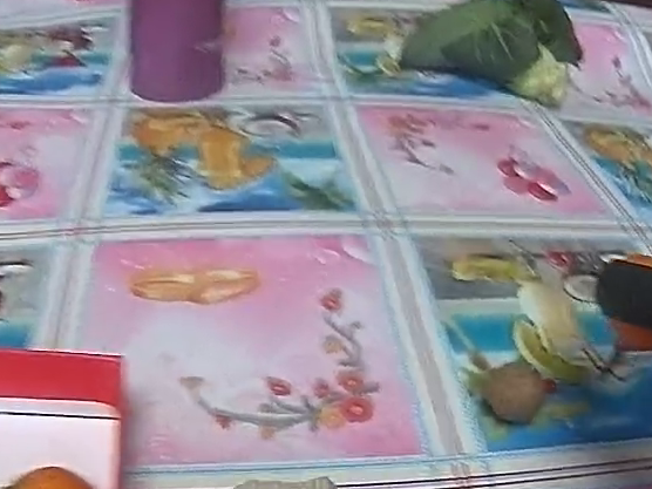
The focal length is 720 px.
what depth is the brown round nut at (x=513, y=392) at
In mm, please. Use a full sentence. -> The distance between the camera and the brown round nut at (x=513, y=392) comes out to 261mm.
